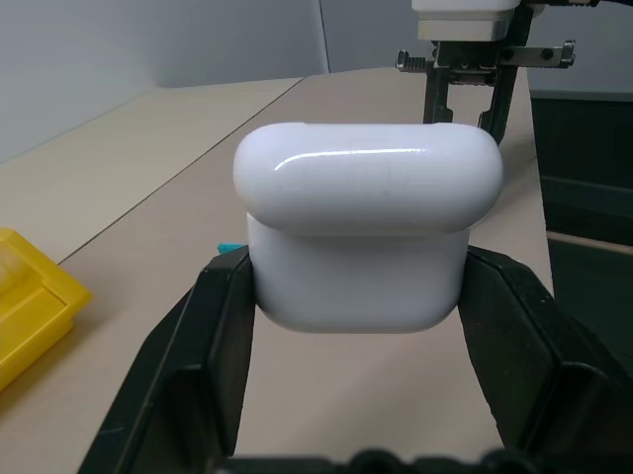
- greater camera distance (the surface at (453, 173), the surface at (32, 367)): the surface at (32, 367)
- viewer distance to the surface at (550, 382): 0.060 meters
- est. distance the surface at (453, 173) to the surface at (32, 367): 0.275 meters
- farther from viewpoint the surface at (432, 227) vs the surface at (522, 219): the surface at (522, 219)
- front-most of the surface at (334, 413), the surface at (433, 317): the surface at (433, 317)
